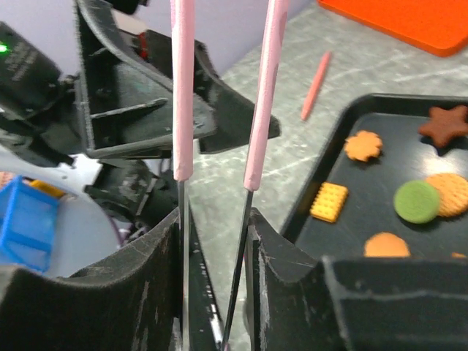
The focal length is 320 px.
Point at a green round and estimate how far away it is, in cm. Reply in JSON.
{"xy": [416, 197], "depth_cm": 33.1}
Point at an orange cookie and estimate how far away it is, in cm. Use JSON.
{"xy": [364, 144], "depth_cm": 40.1}
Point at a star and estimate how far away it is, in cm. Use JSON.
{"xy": [446, 127], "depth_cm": 34.9}
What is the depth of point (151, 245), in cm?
9.5
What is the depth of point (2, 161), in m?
0.450
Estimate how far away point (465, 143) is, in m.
0.348
